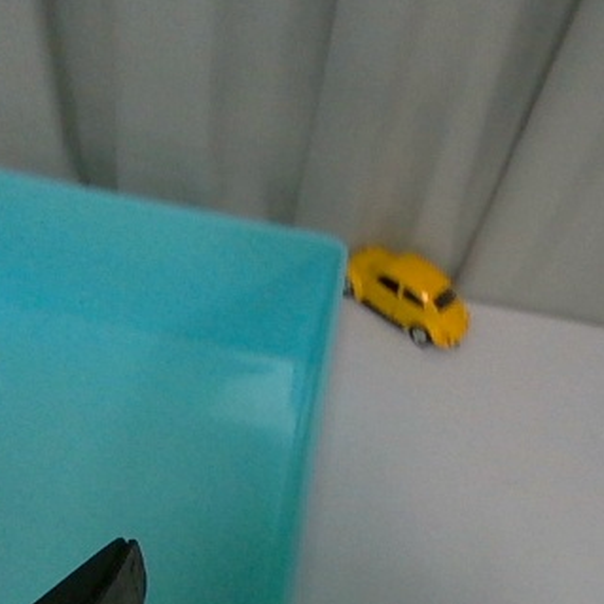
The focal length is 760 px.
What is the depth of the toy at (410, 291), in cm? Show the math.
True size ~ 5.0 cm
Edge pixels: (390, 321), (431, 262)
Size in the image = sqrt((431 - 390)**2 + (321 - 262)**2) = 72 px
Depth = focal length * true size / size in the image = 760 * 5.0 / 72 = 52.8 cm
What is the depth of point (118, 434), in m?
0.438
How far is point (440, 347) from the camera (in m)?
0.538
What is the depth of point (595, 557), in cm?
45.0
